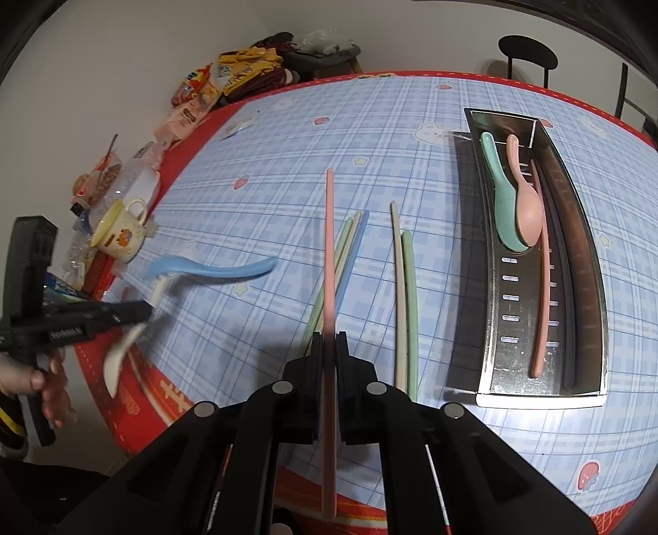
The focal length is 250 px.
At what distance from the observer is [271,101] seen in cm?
48.4

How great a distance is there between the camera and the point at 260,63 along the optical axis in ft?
2.235

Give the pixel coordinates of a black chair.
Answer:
(527, 54)

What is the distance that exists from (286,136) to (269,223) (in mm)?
187

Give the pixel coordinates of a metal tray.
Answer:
(592,264)

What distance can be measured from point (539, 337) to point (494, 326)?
6.1 centimetres

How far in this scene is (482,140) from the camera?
0.695 feet

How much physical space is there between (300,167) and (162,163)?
553 millimetres

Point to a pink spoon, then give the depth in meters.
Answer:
(527, 206), 0.150 meters

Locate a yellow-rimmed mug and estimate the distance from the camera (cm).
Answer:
[121, 239], 32.5 cm

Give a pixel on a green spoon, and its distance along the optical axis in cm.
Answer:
(500, 206), 17.0 cm

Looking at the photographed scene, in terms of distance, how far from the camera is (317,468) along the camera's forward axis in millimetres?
141

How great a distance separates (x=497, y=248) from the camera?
0.171 m

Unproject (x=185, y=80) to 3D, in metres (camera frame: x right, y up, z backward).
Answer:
(-0.489, 0.669, -0.576)

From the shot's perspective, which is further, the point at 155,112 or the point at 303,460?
the point at 155,112

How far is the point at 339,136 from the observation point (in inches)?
12.25

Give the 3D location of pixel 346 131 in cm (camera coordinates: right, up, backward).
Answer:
(2.6, 19.8, -31.3)

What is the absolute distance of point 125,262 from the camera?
362 mm

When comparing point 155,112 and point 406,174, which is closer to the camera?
point 406,174

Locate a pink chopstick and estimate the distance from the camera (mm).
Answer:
(329, 255), 158 mm

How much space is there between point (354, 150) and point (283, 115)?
22.8cm

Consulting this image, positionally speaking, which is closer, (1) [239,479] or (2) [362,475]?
(1) [239,479]

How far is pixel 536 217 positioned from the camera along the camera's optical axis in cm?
14.8
